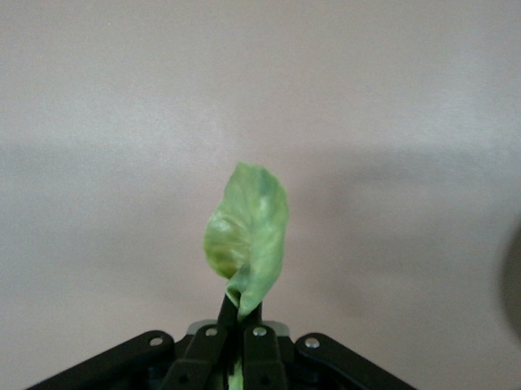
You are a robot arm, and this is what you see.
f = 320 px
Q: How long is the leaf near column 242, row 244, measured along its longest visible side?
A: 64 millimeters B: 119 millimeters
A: A
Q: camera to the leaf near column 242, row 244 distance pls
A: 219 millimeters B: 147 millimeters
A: B
